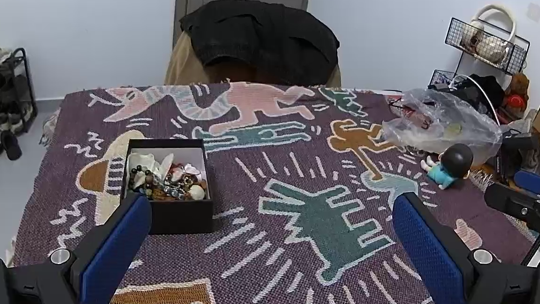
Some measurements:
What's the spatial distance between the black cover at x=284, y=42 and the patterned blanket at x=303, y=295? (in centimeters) Approximately 69.5cm
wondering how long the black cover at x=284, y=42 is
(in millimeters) Approximately 485mm
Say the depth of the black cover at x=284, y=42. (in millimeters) Approximately 835mm
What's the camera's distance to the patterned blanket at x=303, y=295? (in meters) Approximately 0.264m
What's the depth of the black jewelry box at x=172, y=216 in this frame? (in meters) Approximately 0.291m
